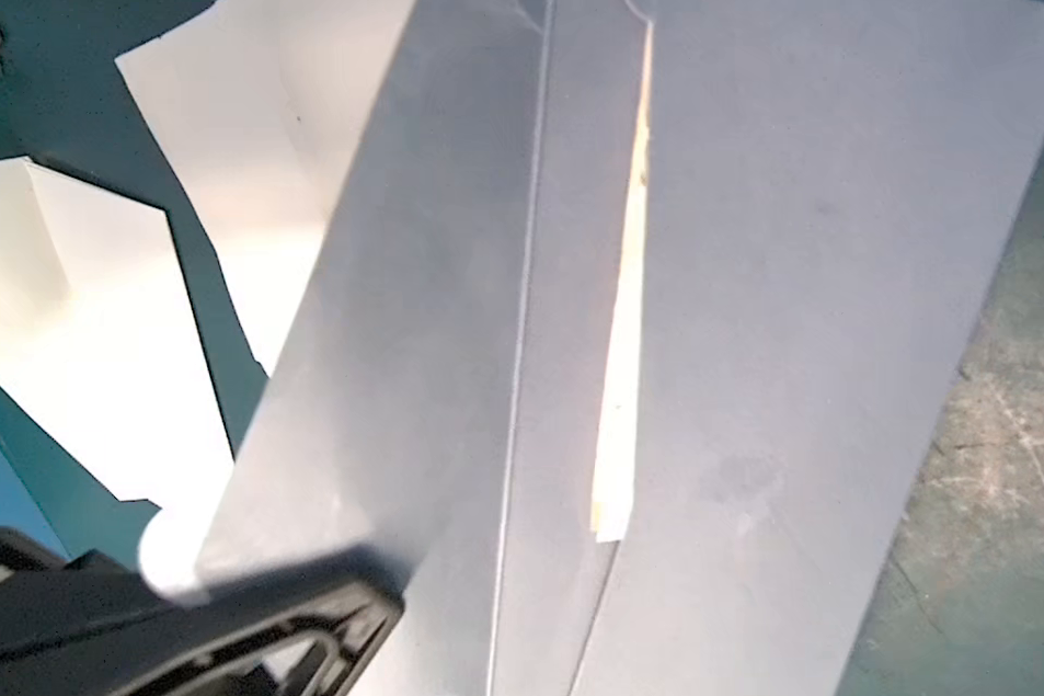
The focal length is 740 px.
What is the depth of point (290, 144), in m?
0.279
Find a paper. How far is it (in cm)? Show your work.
Position in the image: (93, 352)
Edge pixels: (40, 165), (130, 500)
Span in pixels = √((130 − 40)² + (500 − 165)²) = 347 px
Actual span ≈ 21.6 cm
Depth = focal length × actual span ÷ span in pixels = 740 × 21.6 ÷ 347 = 46.1 cm
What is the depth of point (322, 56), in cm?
25.2
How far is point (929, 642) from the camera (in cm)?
23.3
